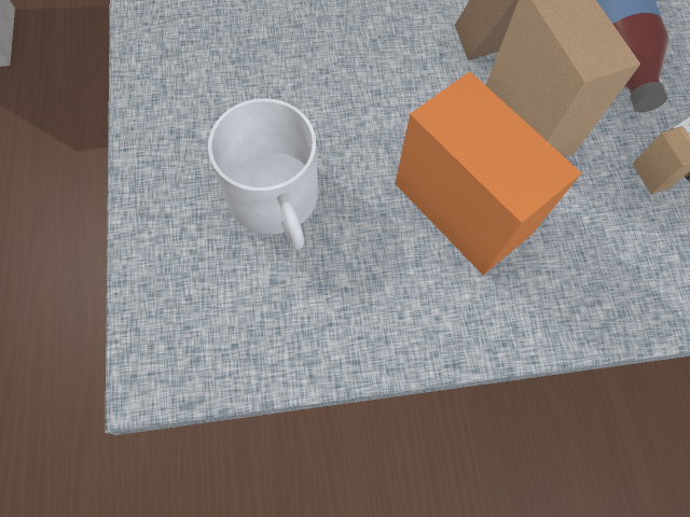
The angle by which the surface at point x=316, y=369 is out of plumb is 90 deg.
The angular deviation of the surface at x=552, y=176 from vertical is 90 deg.
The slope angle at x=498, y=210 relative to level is 90 deg.
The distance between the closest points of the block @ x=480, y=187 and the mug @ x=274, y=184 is 73 millimeters.
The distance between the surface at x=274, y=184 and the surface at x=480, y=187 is 203 millimeters.
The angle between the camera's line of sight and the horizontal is 69 deg.
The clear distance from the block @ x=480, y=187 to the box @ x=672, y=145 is 125 millimeters.
